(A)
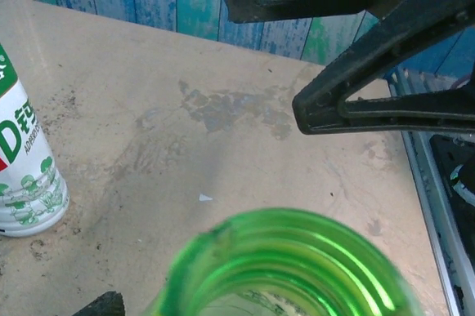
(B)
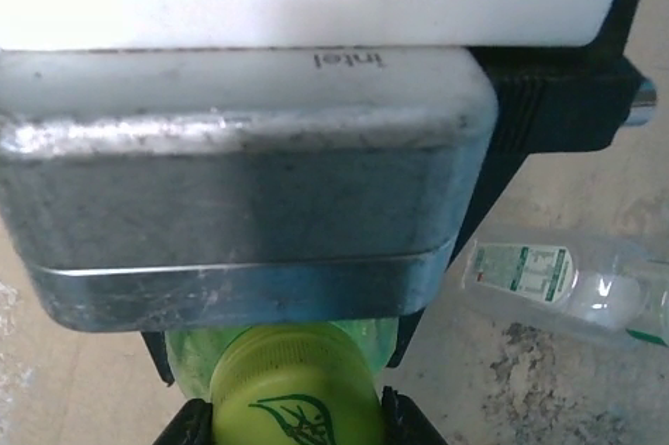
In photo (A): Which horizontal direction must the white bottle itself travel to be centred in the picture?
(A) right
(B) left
(A) right
